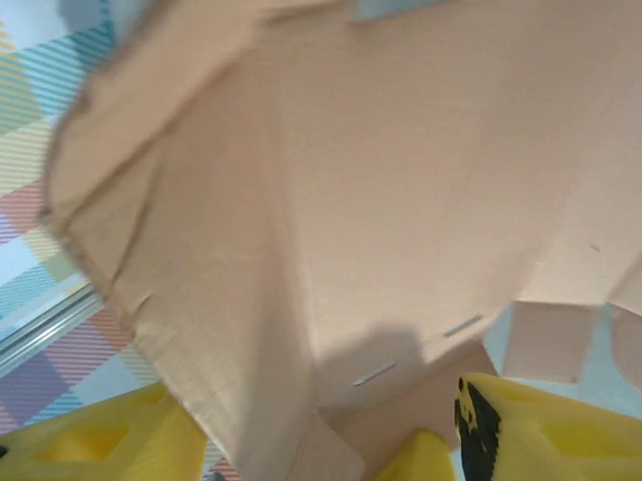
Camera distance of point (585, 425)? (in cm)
7.0 centimetres
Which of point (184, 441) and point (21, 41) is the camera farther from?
point (21, 41)
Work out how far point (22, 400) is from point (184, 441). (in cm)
83.2 centimetres
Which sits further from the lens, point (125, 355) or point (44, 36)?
point (125, 355)
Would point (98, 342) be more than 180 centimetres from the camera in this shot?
no
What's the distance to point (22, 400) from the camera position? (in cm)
72.9 centimetres
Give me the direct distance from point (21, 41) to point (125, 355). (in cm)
56.7 centimetres
